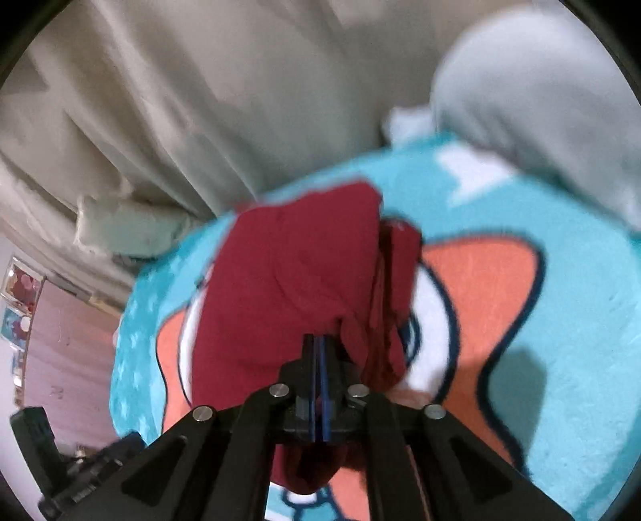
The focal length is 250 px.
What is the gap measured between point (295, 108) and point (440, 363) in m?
0.330

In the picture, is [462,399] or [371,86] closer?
[462,399]

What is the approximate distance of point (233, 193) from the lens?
0.449 m

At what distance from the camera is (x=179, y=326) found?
0.349 metres

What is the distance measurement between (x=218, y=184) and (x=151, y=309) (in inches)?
11.99

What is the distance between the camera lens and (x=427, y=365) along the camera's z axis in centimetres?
15.1

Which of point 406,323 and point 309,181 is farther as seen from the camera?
point 309,181

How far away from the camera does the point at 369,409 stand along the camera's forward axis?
2.70 inches

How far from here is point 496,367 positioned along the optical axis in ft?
0.402

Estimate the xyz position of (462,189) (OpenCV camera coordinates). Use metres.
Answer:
(0.137, -0.081, 0.192)

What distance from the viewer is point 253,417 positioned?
64 mm

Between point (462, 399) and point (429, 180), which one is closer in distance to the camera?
point (462, 399)

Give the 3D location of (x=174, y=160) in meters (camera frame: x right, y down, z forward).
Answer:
(-0.251, -0.204, 0.348)

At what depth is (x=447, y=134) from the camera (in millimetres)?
223

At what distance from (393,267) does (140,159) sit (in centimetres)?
44.9

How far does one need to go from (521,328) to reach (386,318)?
10.1 centimetres

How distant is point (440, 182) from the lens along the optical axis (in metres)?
0.208

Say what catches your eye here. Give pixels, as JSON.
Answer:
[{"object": "folded red garment", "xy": [297, 281]}]
